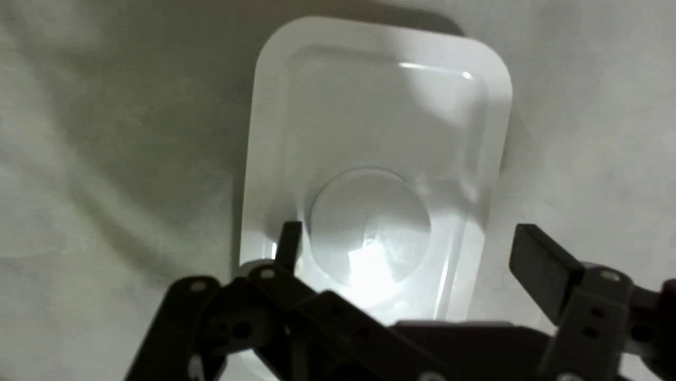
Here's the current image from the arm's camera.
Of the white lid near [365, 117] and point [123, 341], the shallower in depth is the white lid near [365, 117].
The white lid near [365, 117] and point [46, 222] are one hundred sixty-six millimetres apart.
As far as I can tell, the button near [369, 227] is one hundred eighty-seven millimetres from the camera.
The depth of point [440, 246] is two hundred one millimetres.
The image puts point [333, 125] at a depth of one hundred eighty-one millimetres.
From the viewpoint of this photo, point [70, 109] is one hundred eighty-two millimetres away.
